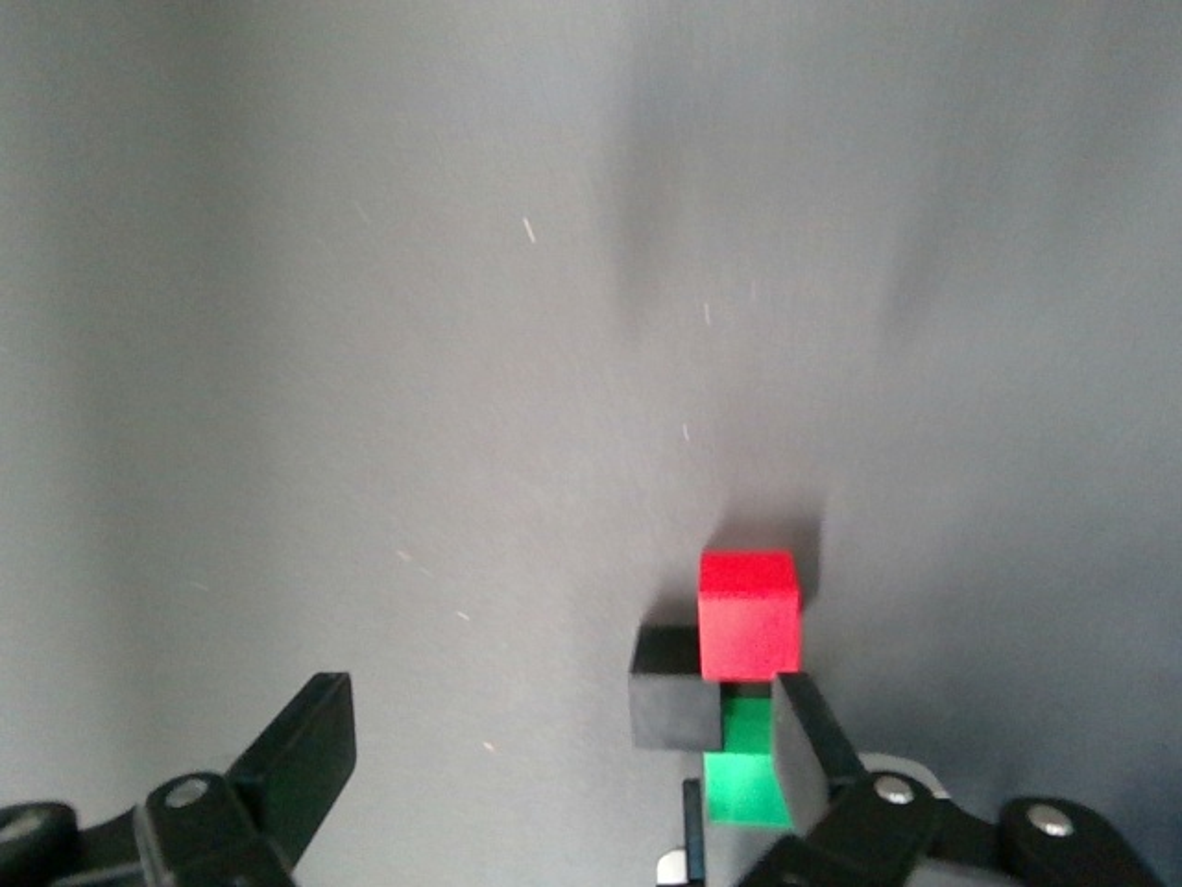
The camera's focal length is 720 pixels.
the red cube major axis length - 48 mm
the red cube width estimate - 34 mm
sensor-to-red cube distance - 237 mm
